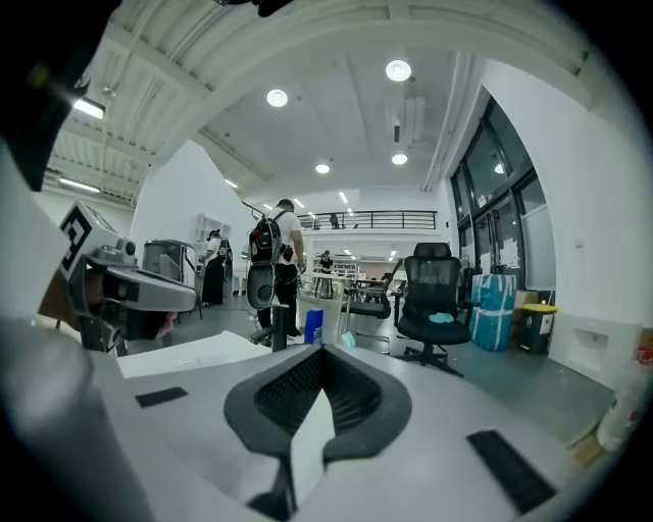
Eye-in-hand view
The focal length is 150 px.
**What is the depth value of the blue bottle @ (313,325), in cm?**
The blue bottle @ (313,325) sits about 34 cm away.

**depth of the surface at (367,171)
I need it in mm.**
It's 5493 mm away.

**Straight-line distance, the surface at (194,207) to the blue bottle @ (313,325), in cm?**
Around 381 cm, point to point.

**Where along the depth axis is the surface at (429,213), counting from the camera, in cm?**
The surface at (429,213) sits about 503 cm away.

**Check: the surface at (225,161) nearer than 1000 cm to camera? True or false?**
true

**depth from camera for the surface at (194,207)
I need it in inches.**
I'd say 100 in.

